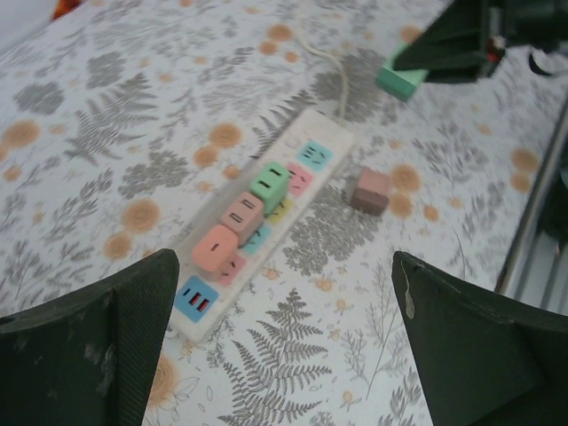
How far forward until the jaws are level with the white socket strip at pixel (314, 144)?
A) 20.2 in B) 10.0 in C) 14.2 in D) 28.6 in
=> B
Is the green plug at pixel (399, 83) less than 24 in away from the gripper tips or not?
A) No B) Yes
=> B
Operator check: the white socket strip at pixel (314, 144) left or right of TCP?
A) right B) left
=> A
